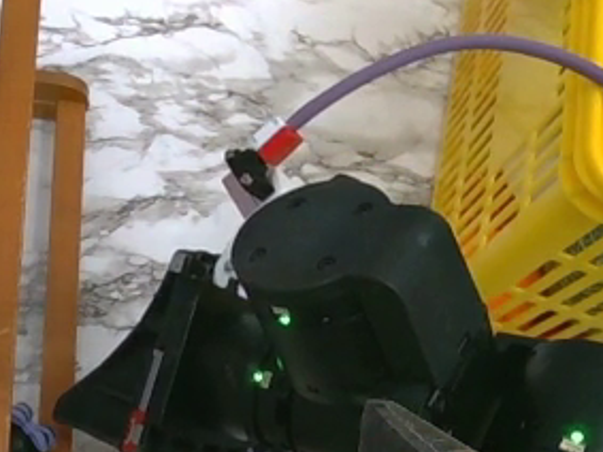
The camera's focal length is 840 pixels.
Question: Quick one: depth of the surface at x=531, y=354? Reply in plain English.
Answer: About 32 centimetres from the camera.

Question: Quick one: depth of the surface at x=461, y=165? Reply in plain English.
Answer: About 61 centimetres from the camera.

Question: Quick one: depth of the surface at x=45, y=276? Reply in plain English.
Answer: About 53 centimetres from the camera.

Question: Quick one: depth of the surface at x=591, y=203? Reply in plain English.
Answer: About 41 centimetres from the camera.

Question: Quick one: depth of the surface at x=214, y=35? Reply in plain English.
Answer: About 68 centimetres from the camera.

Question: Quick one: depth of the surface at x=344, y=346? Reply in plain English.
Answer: About 29 centimetres from the camera.

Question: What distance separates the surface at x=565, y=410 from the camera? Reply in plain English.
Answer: Around 29 centimetres.

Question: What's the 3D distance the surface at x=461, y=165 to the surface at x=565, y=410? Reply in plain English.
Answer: Just about 34 centimetres.

